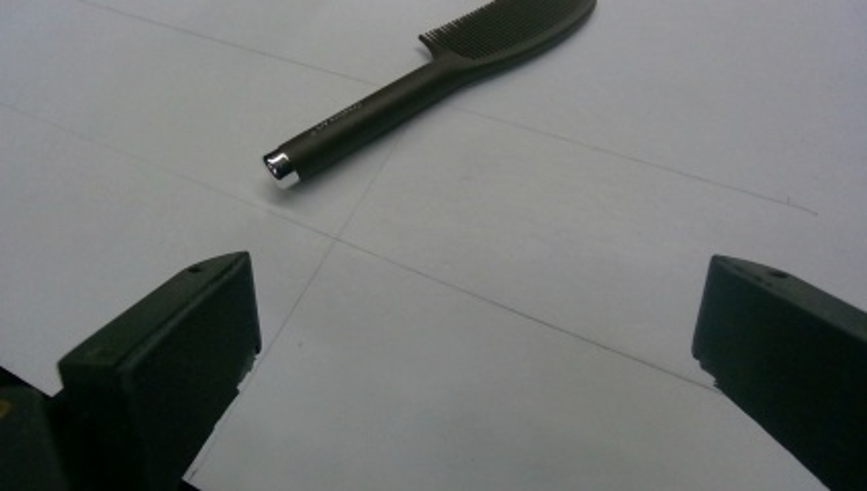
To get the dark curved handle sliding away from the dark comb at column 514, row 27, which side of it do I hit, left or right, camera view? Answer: right
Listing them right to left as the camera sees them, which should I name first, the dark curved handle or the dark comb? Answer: the dark comb
